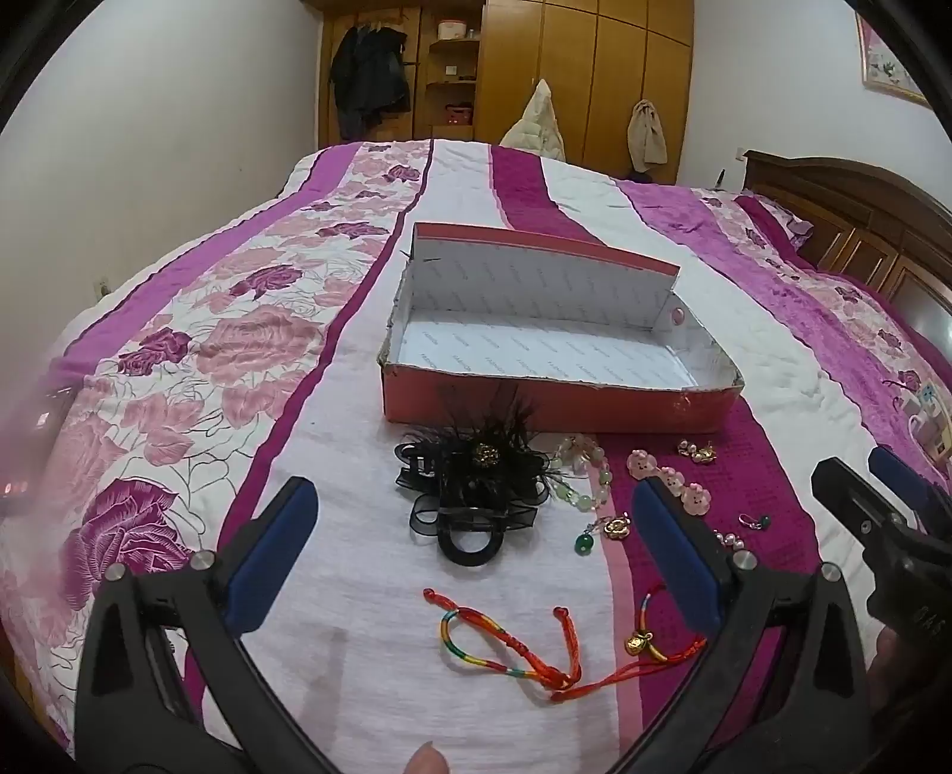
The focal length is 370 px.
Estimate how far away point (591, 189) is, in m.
1.056
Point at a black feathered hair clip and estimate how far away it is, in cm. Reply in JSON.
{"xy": [481, 479], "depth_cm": 17.4}
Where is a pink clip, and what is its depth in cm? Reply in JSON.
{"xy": [642, 463], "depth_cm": 21.3}
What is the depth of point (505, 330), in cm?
34.0
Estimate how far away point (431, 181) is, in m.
0.943
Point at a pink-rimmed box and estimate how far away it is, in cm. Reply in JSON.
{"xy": [583, 328], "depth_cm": 36.0}
